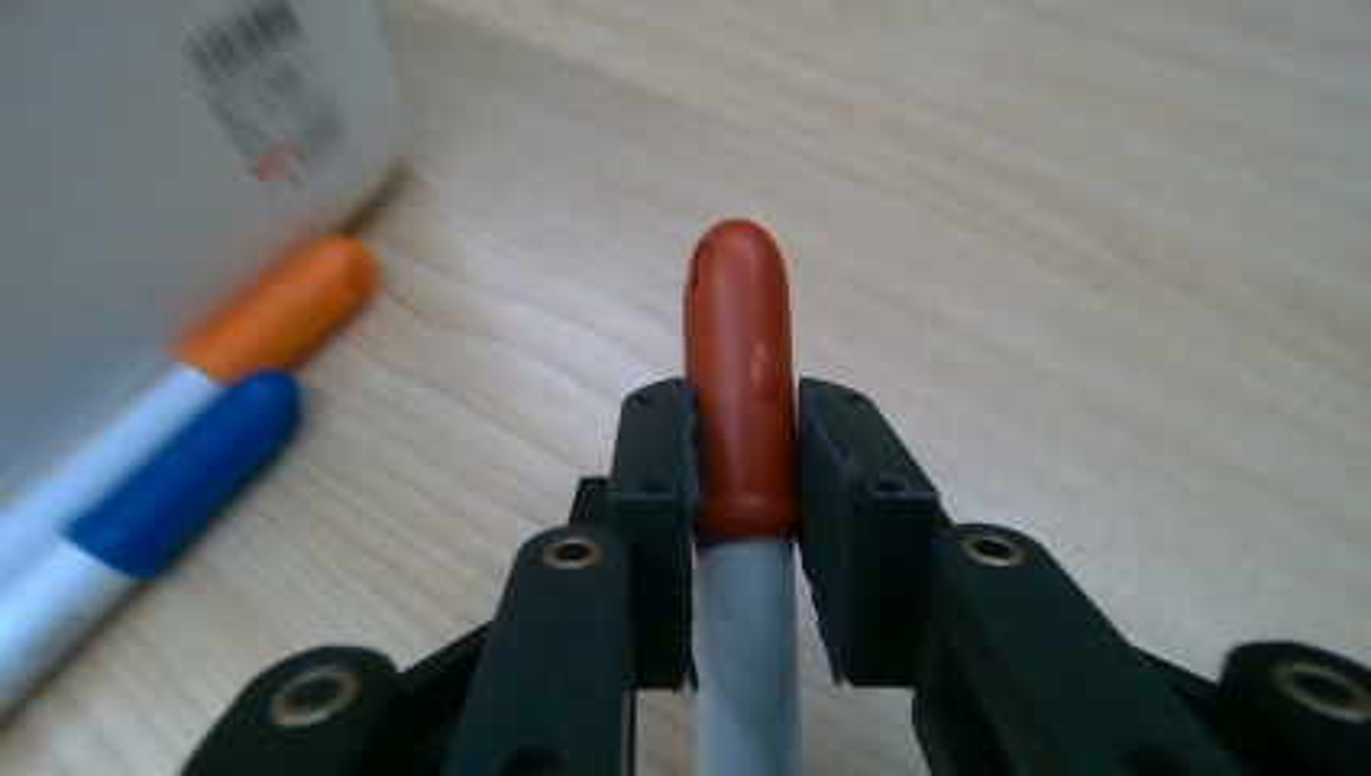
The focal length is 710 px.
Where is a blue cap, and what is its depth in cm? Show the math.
Pixel: (140, 525)
Endpoints: (169, 445), (222, 506)
Apparent size = √((222 − 169)² + (506 − 445)²) = 81 px
Physical size ≈ 1.6 cm
Distance = focal length × physical size ÷ apparent size = 710 × 1.6 ÷ 81 = 14.0 cm
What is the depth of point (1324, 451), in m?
0.15
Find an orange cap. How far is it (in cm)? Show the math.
Pixel: (263, 331)
Endpoints: (209, 375), (365, 250)
Apparent size = √((365 − 209)² + (375 − 250)²) = 200 px
Physical size ≈ 4.4 cm
Distance = focal length × physical size ÷ apparent size = 710 × 4.4 ÷ 200 = 15.6 cm
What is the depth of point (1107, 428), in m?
0.16
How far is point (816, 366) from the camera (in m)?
0.17
